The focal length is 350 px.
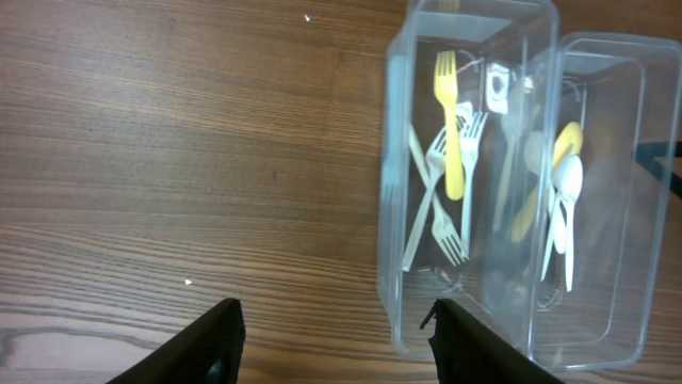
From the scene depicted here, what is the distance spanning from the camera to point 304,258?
1.255 feet

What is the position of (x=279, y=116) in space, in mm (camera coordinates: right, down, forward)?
(-65, -79, 360)

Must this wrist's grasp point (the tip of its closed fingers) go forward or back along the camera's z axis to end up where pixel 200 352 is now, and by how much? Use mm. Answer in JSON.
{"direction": "back", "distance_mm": 27}

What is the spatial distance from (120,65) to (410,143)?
0.994ft

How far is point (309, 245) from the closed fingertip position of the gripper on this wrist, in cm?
29.0

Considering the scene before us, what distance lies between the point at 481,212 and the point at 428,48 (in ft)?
0.65

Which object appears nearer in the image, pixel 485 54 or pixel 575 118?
pixel 485 54

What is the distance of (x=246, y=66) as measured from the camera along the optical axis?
34.9cm

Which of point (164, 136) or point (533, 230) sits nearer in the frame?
point (164, 136)

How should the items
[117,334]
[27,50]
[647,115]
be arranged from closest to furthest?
1. [27,50]
2. [117,334]
3. [647,115]

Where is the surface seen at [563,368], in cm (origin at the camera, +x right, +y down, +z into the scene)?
(28.5, 22.6, 44.0)

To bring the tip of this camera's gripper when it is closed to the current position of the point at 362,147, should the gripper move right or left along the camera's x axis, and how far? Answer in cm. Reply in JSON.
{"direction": "right", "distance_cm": 2.4}

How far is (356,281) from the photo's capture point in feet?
1.30

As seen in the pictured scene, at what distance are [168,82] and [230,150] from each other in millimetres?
88

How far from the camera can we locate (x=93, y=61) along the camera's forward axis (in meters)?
0.33

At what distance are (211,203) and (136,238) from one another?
83 millimetres

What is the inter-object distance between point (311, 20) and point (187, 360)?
1.172 ft

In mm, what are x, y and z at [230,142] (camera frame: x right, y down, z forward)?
(-114, -52, 356)

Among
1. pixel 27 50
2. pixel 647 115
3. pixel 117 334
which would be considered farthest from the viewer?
pixel 647 115

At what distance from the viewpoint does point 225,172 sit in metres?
0.36

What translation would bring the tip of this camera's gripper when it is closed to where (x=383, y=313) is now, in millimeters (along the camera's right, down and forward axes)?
(49, 108, 310)

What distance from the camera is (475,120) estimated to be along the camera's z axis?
39.3 centimetres

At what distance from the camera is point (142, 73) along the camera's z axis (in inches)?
13.18

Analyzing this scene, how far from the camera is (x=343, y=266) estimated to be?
0.39m

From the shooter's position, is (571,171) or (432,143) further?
(571,171)

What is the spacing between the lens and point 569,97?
16.06 inches

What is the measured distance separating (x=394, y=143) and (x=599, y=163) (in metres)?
0.27
